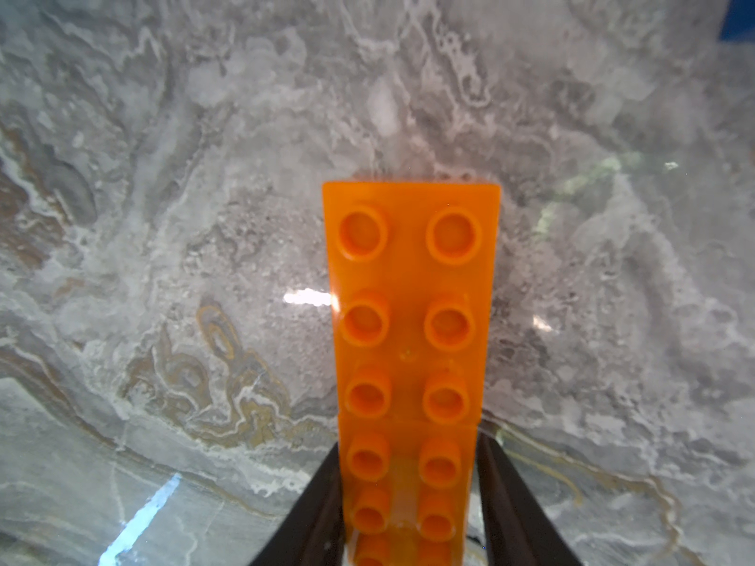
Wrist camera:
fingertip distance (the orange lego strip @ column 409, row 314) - 5 cm.
